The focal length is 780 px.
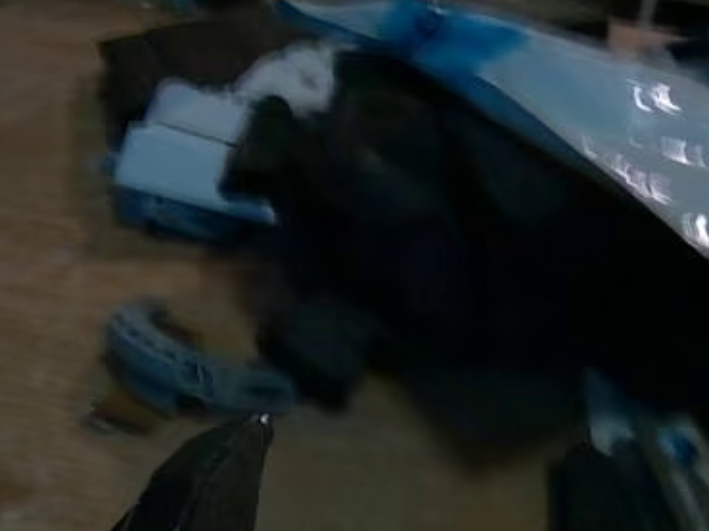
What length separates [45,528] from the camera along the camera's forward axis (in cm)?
18.1

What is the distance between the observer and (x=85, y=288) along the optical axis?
0.852 feet

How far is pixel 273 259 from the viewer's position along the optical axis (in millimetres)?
272

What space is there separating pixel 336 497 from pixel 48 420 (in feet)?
0.255

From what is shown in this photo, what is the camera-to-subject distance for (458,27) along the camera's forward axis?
21.6 centimetres

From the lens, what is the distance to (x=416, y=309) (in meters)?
0.229

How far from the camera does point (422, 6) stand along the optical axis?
223 mm

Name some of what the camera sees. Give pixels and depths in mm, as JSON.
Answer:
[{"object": "black material", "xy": [460, 257], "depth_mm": 220}, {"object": "small blue scrap", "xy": [182, 376], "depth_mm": 220}]

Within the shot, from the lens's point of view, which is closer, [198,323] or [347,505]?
[347,505]

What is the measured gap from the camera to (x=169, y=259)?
275 mm

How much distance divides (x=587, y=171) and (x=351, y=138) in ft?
0.214

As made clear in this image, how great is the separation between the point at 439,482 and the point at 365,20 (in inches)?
5.26

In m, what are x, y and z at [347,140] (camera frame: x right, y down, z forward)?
(-0.001, -0.034, 0.220)

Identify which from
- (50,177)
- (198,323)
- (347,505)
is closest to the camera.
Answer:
(347,505)

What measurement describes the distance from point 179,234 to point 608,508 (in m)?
0.175

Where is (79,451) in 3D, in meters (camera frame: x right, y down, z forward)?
(-0.068, 0.046, 0.201)

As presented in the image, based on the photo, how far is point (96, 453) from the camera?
201mm

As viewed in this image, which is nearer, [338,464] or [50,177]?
[338,464]
